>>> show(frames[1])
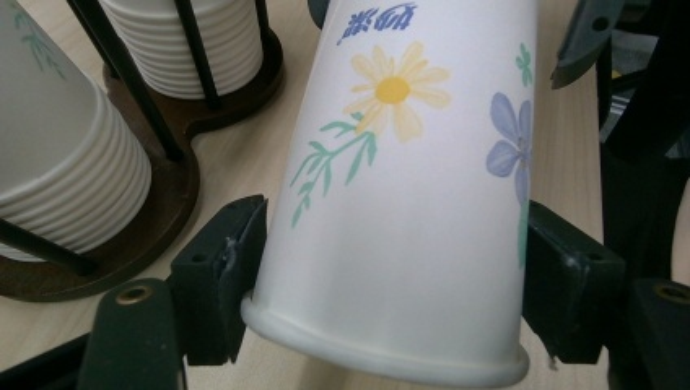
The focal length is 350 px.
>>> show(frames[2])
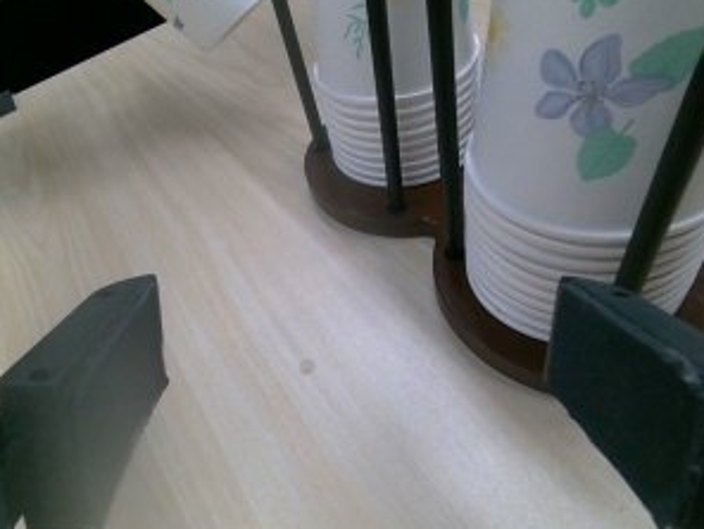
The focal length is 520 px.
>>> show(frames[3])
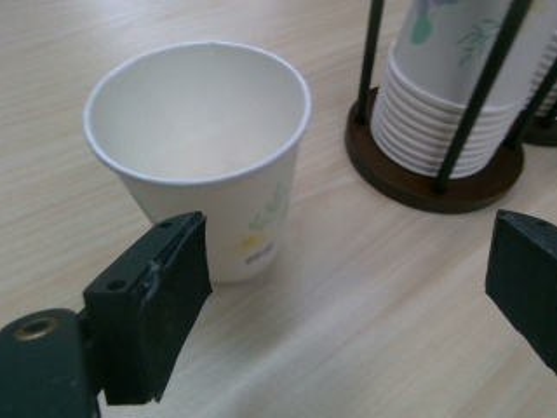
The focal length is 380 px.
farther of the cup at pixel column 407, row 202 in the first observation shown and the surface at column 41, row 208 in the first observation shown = surface at column 41, row 208 in the first observation shown
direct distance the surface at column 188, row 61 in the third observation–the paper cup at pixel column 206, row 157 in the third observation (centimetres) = 4.3
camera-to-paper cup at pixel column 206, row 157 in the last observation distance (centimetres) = 17.6
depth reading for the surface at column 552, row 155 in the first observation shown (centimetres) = 21.6
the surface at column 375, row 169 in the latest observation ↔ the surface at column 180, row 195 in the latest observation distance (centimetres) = 12.4
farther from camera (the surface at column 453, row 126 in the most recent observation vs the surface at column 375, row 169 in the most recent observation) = surface at column 375, row 169 in the most recent observation
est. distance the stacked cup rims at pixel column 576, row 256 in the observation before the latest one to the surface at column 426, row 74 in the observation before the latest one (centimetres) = 9.7
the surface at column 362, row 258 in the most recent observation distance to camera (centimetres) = 18.2
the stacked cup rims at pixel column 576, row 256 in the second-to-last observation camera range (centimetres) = 14.3
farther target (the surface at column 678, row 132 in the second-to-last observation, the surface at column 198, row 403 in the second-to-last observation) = surface at column 198, row 403 in the second-to-last observation
